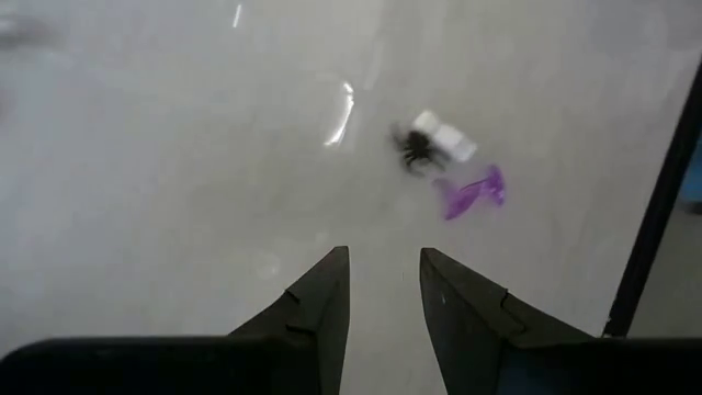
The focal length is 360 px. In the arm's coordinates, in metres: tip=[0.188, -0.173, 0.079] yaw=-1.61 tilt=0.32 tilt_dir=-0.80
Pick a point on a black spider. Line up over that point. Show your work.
Black spider: pixel (415, 148)
Where the gripper would land: (338, 217)
Gap right in the picture ≈ 0.042 m
Gap up in the picture ≈ 0.037 m
Picture right, in the arm's axes = (cos(yaw), sin(yaw)) = (cos(-1.61), sin(-1.61)) = (-0.039, -0.999)
Picture up, in the arm's axes = (-sin(yaw), cos(yaw)) = (0.999, -0.039)
Move = gap right * picture right + gap up * picture up = 0.042 * (-0.039, -0.999) + 0.037 * (0.999, -0.039) = (0.035, -0.043) m
New position = tip + move = (0.188, -0.173) + (0.035, -0.043) = (0.223, -0.216) m
Length of the move = sqrt(0.035^2 + (-0.043)^2) = 0.055 m
Lined up to begin with (within 0.02 m)? 0.055 >= 0.02, so no
